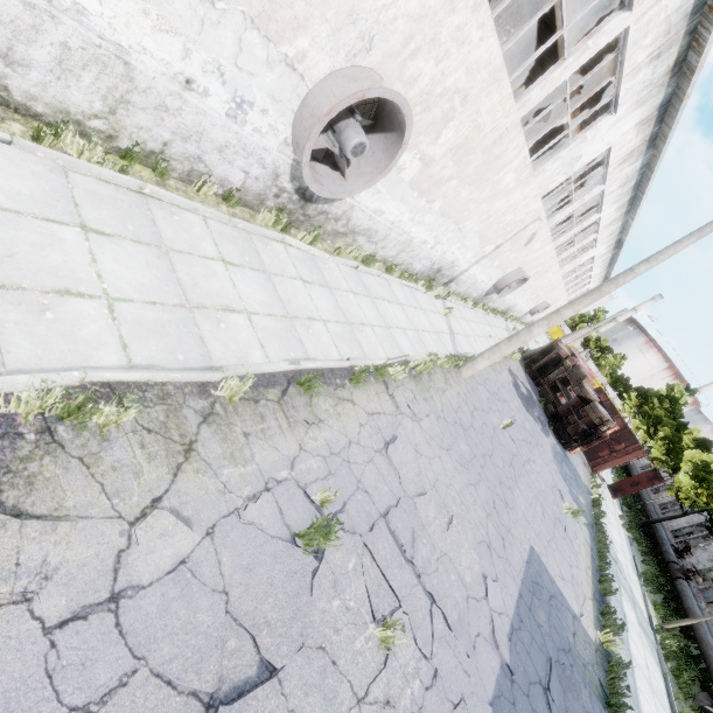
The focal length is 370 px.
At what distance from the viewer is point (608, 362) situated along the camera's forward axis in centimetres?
7595

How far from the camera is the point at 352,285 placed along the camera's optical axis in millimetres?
9832

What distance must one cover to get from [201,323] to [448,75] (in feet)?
21.4

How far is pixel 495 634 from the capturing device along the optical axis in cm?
619

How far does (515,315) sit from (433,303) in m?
24.4

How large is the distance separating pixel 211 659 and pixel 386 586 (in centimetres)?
255

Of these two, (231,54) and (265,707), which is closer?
(265,707)

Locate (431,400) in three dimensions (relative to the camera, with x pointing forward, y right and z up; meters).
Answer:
(9.64, 1.94, -1.14)

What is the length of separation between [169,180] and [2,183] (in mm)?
2612

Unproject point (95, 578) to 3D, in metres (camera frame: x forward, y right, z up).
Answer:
(2.83, -1.95, -1.66)

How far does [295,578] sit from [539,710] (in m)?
5.39

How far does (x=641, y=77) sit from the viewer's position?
395 inches

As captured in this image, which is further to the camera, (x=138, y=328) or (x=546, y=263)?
(x=546, y=263)

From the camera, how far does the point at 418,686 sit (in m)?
4.52

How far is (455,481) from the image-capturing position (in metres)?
8.22

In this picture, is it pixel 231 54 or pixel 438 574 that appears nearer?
pixel 231 54

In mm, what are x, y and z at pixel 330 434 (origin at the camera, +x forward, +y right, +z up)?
(5828, -391, -1212)

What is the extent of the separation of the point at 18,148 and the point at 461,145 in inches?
334

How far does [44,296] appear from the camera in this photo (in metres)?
3.65

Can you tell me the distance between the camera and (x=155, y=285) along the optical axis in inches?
188

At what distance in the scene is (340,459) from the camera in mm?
5682

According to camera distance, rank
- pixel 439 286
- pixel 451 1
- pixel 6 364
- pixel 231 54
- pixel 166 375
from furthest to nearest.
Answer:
pixel 439 286, pixel 451 1, pixel 231 54, pixel 166 375, pixel 6 364

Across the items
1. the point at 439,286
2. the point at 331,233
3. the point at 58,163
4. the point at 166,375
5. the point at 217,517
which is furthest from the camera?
the point at 439,286
